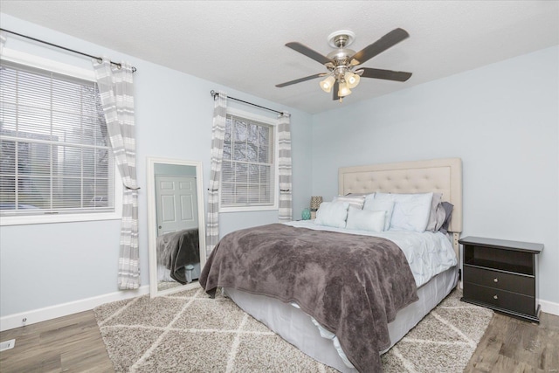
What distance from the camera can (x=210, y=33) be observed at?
8.27 feet

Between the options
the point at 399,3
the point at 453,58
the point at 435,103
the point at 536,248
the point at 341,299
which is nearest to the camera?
the point at 341,299

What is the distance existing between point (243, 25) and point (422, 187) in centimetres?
280

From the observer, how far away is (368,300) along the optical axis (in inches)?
63.3

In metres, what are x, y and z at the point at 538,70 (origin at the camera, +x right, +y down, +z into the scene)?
(2.66, -1.19, 2.74)

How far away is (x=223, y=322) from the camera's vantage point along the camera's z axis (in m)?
2.35

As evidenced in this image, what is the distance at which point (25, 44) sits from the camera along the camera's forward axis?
2.38 meters

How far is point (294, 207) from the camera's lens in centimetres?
473

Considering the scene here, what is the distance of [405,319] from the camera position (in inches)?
82.7

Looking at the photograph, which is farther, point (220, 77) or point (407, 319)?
point (220, 77)

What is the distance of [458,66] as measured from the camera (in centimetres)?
309

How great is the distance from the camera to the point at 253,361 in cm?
182

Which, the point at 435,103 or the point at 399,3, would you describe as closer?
the point at 399,3

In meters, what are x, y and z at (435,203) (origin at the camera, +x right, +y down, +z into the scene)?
(1.77, 0.19, 3.04)

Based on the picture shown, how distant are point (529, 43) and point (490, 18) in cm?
77

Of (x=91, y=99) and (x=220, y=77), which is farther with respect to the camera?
(x=220, y=77)

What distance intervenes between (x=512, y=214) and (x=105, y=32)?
451cm

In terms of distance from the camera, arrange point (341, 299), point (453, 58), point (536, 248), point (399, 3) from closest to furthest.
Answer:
point (341, 299), point (399, 3), point (536, 248), point (453, 58)

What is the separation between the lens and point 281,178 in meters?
4.39

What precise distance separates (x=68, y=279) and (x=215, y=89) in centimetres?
274

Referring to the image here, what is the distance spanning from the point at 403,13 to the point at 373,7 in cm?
28

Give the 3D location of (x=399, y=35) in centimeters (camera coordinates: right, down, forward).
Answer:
(78, -99, 175)

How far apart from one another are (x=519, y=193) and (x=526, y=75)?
1242mm
